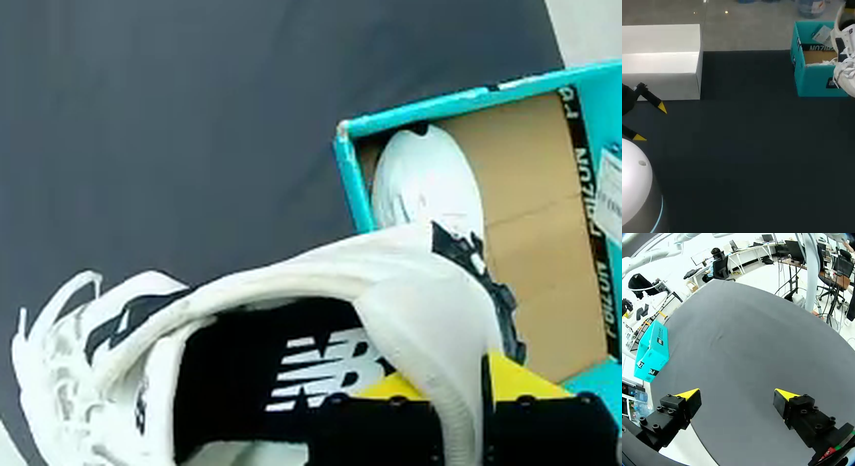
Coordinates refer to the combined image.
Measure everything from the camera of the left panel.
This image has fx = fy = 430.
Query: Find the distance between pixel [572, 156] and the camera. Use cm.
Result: Approximately 44.7 cm.
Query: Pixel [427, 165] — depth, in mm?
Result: Approximately 371 mm.
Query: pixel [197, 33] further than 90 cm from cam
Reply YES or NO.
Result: NO.
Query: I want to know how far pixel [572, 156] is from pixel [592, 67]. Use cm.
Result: Approximately 18.2 cm.
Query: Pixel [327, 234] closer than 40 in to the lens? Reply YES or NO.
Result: YES.
